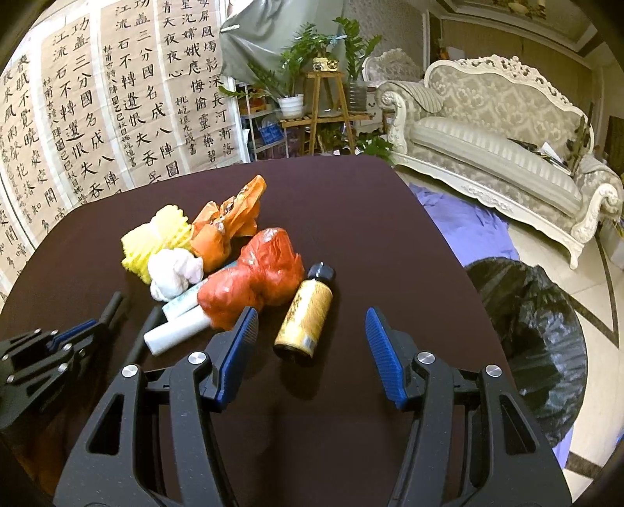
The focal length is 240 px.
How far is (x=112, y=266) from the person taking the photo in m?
0.209

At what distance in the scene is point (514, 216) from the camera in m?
1.089

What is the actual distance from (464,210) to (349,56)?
116.4cm

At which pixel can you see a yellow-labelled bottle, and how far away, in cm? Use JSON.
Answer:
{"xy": [312, 300], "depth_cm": 14.6}

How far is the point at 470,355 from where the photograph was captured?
127 millimetres

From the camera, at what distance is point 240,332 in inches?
3.63

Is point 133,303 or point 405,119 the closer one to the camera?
point 133,303

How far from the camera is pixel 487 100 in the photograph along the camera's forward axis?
48.30 inches

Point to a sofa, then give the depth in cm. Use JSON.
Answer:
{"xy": [499, 152], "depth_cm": 99.4}

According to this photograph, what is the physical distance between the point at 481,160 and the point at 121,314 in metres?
1.613

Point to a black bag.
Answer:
(534,332)

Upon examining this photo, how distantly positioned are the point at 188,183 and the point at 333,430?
39.1 cm

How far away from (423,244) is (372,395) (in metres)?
0.146

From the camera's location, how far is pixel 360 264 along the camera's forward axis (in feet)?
0.645

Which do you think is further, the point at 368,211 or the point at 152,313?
the point at 368,211

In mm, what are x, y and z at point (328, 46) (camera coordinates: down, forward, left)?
(-1181, 1003, -85)

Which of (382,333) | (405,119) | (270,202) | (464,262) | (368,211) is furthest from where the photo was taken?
(405,119)

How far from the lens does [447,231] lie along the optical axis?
3.779 feet

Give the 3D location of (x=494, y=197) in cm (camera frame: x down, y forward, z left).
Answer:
(-34.1, 115.6, -112.5)

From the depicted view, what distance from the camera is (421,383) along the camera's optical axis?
0.065 m
